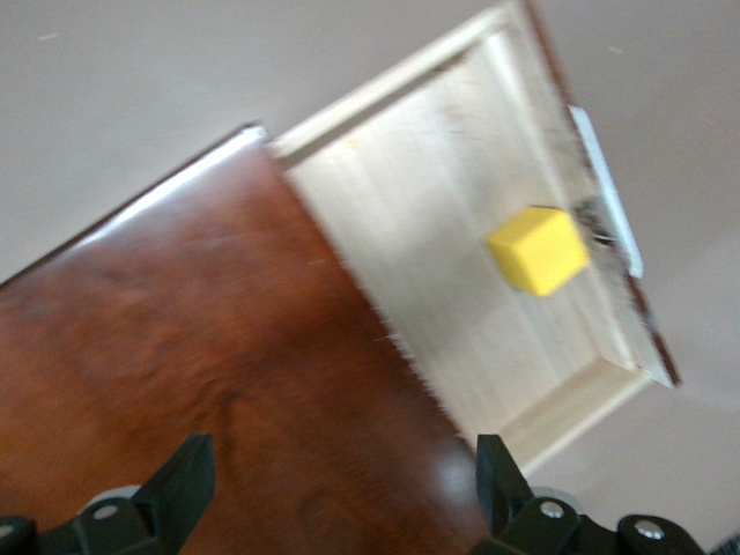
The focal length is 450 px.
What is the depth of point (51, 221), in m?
0.40
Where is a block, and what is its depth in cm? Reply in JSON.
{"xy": [538, 249], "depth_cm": 33.3}
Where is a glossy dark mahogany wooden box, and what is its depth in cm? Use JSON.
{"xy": [204, 311], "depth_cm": 24.4}
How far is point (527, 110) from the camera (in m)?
0.32
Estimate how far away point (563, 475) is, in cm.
59.7
